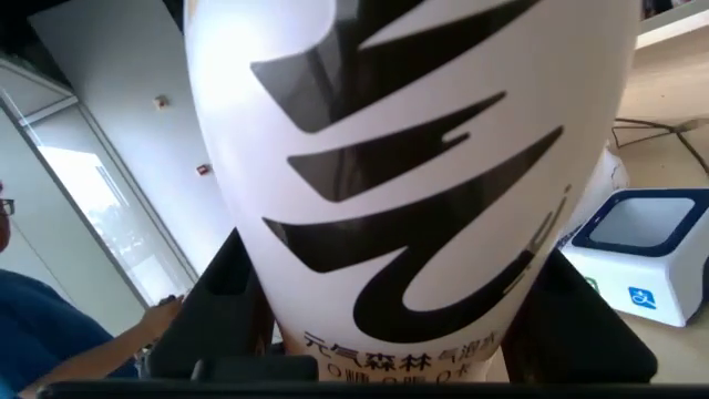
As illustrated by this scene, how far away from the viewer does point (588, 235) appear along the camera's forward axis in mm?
343

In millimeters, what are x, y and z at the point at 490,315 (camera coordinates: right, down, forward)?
(26, 22, 69)

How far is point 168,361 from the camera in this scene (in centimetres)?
6.5

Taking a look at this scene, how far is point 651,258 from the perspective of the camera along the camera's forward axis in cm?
28.0

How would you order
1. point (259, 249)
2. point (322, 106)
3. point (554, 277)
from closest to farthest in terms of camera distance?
point (322, 106), point (259, 249), point (554, 277)

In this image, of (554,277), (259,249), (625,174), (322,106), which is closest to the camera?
(322,106)

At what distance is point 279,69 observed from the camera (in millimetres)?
45

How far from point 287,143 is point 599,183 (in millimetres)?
509

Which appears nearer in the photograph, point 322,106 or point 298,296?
point 322,106

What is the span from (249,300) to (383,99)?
5.5cm

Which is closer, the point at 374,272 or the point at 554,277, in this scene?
the point at 374,272

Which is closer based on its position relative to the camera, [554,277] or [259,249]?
[259,249]

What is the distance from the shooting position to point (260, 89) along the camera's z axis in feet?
0.156

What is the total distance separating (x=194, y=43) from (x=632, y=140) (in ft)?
2.502

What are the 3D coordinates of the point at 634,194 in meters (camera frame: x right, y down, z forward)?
(0.274, -0.004, 0.351)

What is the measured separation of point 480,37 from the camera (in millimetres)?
42

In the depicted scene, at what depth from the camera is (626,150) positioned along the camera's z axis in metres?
0.604

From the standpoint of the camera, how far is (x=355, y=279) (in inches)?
2.37

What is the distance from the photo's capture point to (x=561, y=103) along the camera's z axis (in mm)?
47

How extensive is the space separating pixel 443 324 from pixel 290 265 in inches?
1.18

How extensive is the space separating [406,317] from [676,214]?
1.153ft

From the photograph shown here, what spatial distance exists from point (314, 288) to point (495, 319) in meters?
0.036

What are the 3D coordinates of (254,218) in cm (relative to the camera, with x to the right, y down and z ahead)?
(-1.7, 0.3, 6.1)
